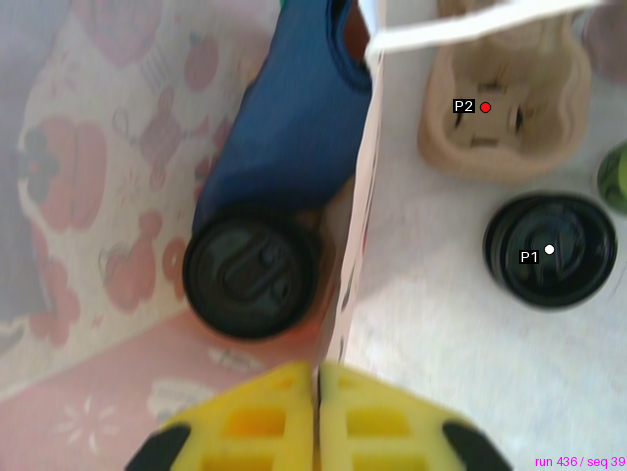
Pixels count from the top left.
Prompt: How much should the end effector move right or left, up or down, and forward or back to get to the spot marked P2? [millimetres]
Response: 139 mm to the right; 30 mm up; 255 mm forward

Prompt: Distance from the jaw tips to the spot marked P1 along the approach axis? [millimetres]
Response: roughly 206 mm

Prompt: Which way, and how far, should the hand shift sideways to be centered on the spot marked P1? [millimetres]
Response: 192 mm to the right

